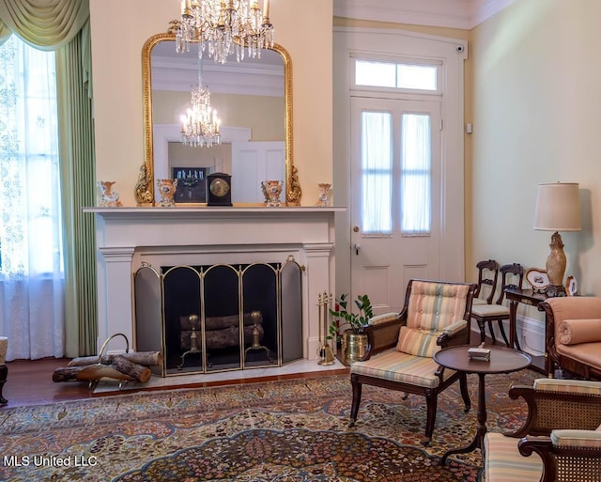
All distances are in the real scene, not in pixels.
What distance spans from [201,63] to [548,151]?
312 centimetres

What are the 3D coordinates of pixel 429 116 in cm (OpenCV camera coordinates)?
(142, -137, 520)

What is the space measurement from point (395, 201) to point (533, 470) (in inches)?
144

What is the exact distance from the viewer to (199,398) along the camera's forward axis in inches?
135

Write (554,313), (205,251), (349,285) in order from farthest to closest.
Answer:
(349,285), (205,251), (554,313)

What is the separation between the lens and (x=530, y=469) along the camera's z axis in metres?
1.72

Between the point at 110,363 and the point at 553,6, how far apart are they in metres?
4.74

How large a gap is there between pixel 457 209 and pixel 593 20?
7.12 ft

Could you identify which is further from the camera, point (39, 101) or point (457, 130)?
point (457, 130)

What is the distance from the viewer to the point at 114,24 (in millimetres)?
3836

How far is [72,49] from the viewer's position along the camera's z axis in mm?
4316

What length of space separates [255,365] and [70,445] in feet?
5.55

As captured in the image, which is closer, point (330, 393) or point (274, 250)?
point (330, 393)

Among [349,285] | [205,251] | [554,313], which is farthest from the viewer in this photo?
[349,285]

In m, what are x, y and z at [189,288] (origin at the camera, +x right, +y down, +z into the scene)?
(-0.97, 0.42, 4.11)

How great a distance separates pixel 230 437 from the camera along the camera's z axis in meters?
2.82

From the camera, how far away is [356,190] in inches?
197

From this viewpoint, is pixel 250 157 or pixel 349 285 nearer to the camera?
pixel 250 157

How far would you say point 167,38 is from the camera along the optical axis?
392 cm

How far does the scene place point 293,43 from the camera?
4.19m

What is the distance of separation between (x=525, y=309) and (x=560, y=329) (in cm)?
129

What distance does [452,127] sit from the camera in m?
5.27

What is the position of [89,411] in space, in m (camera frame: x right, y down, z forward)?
(-1.44, 1.16, 3.23)
